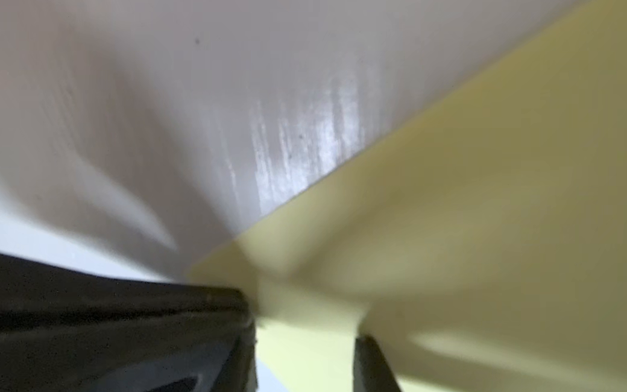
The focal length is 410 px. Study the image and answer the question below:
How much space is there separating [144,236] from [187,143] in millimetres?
36

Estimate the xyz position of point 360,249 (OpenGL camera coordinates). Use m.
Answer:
(0.009, -0.010, -0.084)

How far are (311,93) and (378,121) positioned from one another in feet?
0.04

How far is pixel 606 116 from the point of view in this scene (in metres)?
0.06

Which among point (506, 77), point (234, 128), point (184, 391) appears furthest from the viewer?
point (184, 391)

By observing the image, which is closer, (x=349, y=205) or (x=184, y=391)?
(x=349, y=205)

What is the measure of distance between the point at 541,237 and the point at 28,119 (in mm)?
117

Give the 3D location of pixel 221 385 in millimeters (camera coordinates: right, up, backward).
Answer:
(-18, -34, -85)

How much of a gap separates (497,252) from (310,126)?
38mm

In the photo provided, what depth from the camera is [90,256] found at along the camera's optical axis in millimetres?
124

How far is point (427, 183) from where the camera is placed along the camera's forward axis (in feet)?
0.23

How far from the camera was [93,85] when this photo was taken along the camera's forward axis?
0.09 m

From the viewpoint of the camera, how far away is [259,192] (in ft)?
0.28

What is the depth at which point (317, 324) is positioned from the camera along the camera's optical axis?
0.10 metres

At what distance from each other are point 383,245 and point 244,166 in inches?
1.23

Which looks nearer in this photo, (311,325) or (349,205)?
(349,205)

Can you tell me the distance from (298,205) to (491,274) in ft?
0.12

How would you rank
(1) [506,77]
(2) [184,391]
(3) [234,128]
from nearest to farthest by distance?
(1) [506,77]
(3) [234,128]
(2) [184,391]

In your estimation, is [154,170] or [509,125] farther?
[154,170]

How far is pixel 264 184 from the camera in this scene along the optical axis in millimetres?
84

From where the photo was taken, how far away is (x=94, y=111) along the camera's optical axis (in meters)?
0.09

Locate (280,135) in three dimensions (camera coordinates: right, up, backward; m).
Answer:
(-0.006, 0.011, -0.076)

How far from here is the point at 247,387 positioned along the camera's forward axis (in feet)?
0.30
